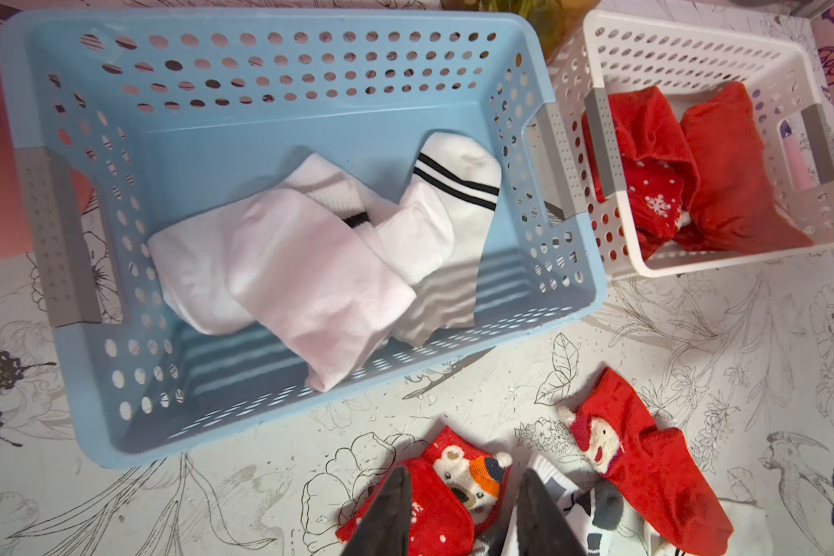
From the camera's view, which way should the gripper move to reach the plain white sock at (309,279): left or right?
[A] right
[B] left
[B] left
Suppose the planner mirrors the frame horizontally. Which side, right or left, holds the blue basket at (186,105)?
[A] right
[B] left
[A] right
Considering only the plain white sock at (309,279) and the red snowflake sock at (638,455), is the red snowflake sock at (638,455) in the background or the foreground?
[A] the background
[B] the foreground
[A] the background
